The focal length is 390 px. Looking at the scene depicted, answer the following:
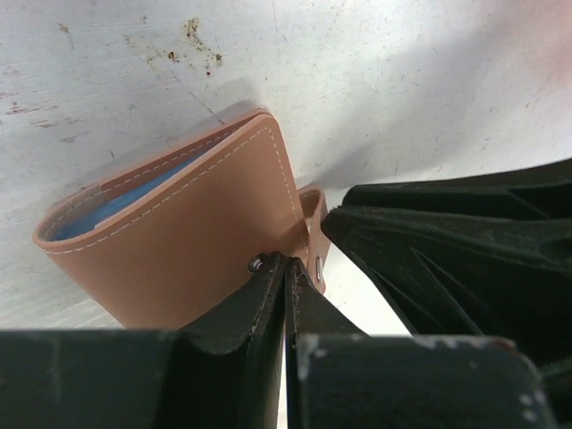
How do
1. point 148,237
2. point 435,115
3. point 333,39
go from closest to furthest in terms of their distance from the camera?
1. point 148,237
2. point 333,39
3. point 435,115

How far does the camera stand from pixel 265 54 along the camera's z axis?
0.395 ft

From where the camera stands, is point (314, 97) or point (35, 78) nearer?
point (35, 78)

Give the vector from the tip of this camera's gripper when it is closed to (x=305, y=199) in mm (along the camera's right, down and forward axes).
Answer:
(8, -25, 7)

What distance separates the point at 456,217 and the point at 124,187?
0.10 metres

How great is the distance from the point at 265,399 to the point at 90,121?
0.08 m

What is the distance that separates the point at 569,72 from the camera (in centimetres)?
22.6

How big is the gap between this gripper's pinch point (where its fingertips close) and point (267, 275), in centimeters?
3.3

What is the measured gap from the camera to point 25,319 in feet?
0.41

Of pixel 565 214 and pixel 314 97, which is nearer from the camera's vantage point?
pixel 565 214

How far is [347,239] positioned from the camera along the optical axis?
144 mm

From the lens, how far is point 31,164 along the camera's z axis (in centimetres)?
10.3

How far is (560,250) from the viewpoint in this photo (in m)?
0.09

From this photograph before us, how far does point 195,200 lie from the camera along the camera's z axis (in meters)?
0.11

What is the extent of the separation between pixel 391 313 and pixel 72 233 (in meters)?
0.22

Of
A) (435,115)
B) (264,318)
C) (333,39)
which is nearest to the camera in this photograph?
(264,318)

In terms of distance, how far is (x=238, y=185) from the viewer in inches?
4.79

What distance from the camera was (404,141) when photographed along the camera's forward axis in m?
0.18

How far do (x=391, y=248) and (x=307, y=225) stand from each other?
3.6 centimetres

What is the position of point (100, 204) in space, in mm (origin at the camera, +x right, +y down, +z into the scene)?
(-55, -3, 116)

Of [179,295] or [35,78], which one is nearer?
[35,78]

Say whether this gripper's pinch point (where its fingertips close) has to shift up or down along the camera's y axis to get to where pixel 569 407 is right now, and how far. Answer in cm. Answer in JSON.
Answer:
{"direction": "down", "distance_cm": 3.7}

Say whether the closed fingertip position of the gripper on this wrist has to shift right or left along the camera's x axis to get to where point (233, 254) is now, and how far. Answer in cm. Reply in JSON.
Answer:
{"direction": "left", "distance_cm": 1.8}

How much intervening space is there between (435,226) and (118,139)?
0.10 m

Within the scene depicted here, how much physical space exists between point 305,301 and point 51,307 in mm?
89

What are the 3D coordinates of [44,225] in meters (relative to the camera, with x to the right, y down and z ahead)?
(-0.067, 0.003, 0.109)

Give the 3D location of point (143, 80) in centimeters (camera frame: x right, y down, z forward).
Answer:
(-3.9, -3.6, 10.6)
